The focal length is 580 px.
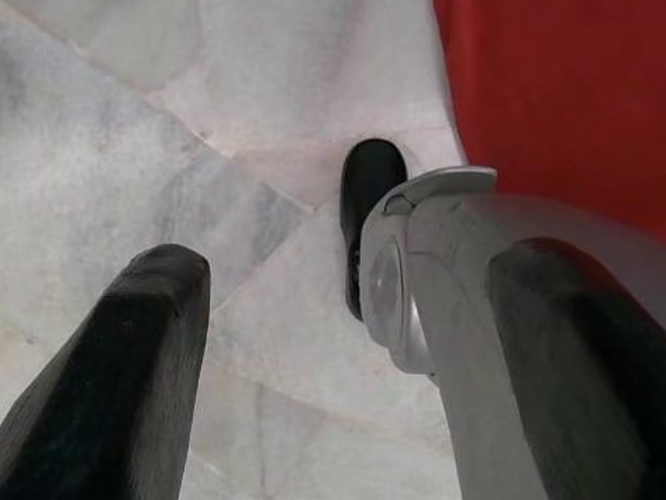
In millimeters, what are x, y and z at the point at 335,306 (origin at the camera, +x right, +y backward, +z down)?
(2, -623, 61)

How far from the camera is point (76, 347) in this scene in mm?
64

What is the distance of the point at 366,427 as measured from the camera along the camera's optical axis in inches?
25.30

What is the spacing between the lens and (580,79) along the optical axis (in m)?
0.42

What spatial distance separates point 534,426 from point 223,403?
606 mm

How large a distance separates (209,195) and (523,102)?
1.076 feet

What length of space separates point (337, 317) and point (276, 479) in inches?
8.11

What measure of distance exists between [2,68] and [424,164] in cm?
46.4

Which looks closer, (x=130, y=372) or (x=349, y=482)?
(x=130, y=372)

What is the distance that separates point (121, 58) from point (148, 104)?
56mm

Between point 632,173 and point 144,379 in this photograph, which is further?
point 632,173

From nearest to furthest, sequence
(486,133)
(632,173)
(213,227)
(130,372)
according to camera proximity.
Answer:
1. (130,372)
2. (632,173)
3. (486,133)
4. (213,227)

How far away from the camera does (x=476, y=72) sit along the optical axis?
0.53 m

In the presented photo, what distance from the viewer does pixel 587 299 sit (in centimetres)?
7.7

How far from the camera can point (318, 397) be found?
0.64 metres

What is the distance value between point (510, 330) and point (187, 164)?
0.55m

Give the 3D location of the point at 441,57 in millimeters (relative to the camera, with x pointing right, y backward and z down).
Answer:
(110, -583, -198)

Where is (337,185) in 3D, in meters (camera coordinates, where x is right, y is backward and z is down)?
(0.003, -0.606, -0.069)

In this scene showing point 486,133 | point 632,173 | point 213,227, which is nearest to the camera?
point 632,173

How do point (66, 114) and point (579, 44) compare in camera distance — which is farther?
point (66, 114)

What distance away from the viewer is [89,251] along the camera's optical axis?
2.047 ft

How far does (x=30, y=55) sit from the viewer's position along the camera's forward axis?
0.59 metres

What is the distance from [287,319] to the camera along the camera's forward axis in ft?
2.07
